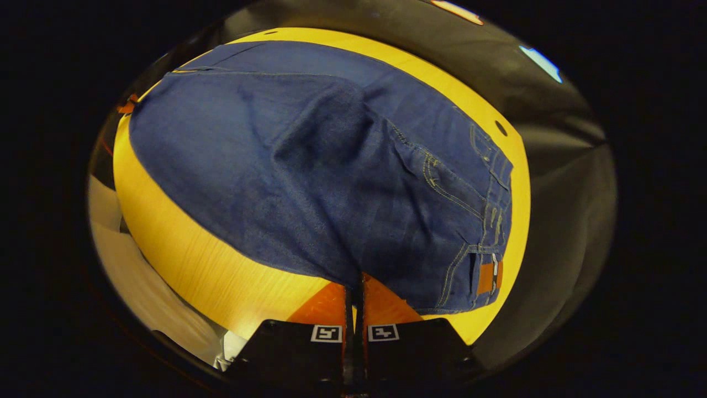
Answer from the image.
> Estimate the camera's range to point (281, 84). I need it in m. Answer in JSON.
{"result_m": 0.163}
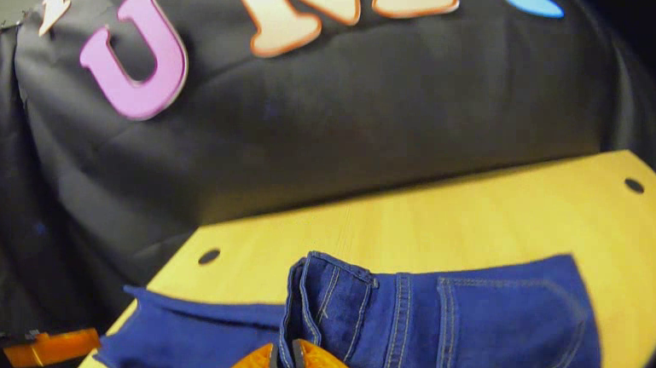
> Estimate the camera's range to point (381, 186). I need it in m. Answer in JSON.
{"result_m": 0.496}
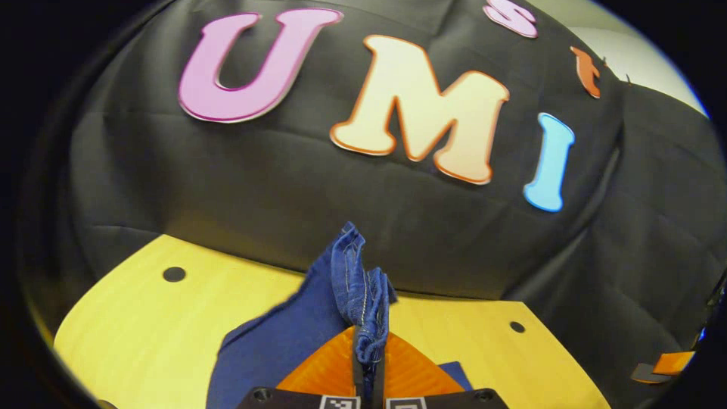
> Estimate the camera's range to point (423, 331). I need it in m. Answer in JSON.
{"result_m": 0.426}
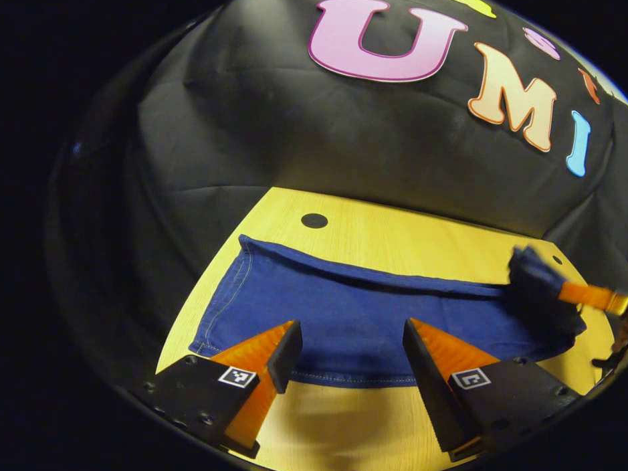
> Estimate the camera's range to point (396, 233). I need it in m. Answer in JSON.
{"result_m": 0.437}
